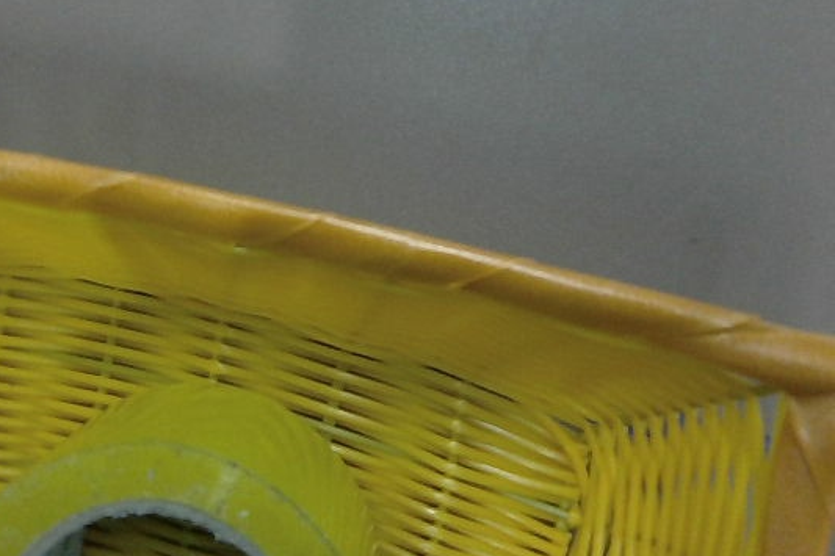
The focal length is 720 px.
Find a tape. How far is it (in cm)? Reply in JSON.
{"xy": [213, 456], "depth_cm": 17.2}
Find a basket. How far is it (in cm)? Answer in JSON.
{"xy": [544, 428], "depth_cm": 21.3}
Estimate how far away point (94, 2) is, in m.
0.235
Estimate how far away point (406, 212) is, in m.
0.229
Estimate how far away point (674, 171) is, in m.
0.225
